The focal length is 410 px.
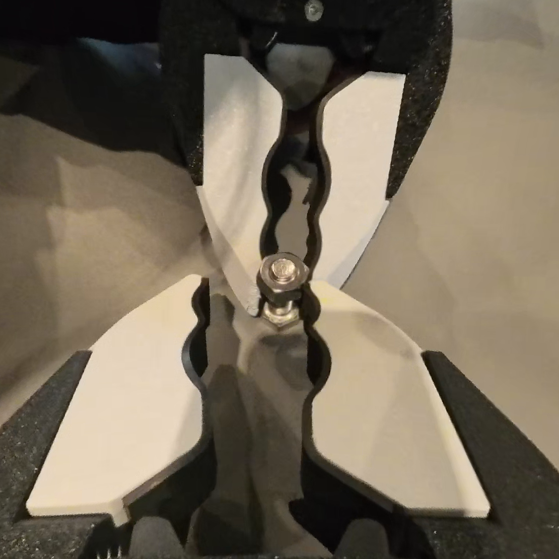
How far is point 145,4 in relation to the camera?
209 millimetres

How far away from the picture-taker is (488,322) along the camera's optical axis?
0.603 ft

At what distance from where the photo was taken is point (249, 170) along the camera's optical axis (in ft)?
0.473

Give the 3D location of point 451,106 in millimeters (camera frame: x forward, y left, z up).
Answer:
(265, -105, 105)

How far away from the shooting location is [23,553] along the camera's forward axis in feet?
0.167

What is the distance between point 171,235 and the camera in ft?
0.620

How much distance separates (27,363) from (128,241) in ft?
0.219

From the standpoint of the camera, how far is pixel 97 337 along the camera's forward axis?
0.518ft

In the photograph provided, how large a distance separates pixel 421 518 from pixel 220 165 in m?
0.120

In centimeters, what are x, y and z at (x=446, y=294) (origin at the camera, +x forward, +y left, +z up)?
(19.0, -7.6, -0.8)

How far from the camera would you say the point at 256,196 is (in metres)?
0.146

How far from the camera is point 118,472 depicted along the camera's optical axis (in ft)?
0.205

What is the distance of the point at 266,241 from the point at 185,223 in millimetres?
40

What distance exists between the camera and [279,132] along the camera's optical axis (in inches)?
5.60

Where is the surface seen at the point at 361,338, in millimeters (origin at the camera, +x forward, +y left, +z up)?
(97, -19, -14)
